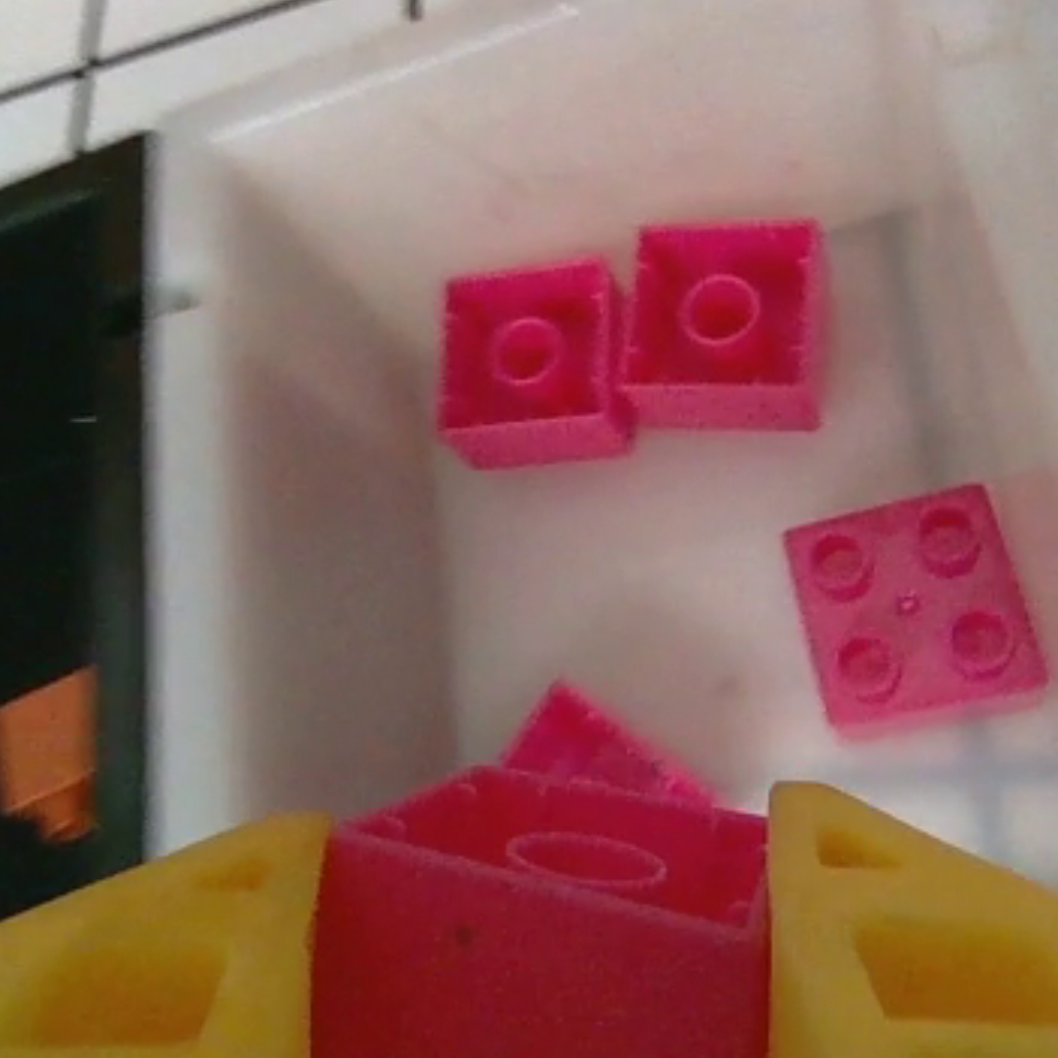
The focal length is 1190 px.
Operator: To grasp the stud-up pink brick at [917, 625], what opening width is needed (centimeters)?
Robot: around 3.1 centimeters
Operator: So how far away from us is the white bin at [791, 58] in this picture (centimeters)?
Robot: around 17.7 centimeters
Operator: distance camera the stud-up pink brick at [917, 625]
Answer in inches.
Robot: around 6.9 inches
